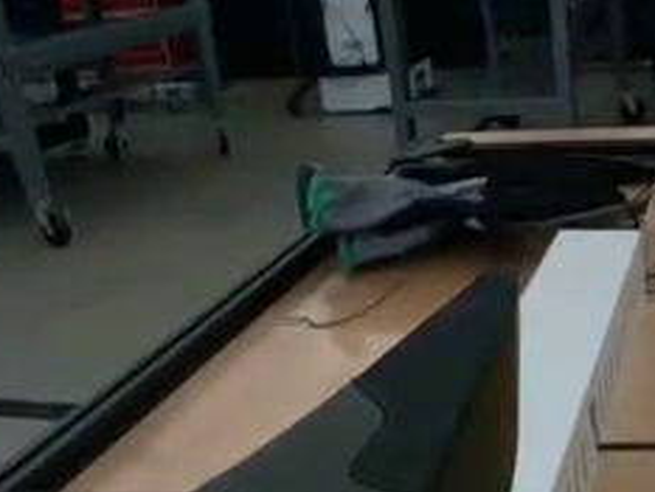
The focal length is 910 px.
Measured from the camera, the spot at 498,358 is 8cm away.
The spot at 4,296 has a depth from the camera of 288cm.
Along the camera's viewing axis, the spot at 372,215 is 64cm out.
